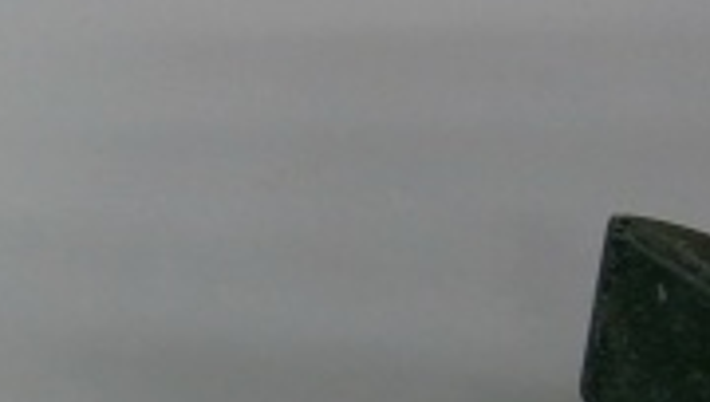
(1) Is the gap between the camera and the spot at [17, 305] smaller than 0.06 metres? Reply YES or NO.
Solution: NO
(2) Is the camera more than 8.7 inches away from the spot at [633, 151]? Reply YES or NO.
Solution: NO
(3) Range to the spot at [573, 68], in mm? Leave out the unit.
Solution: 150
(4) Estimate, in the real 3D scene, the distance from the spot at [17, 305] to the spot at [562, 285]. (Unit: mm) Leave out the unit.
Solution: 82
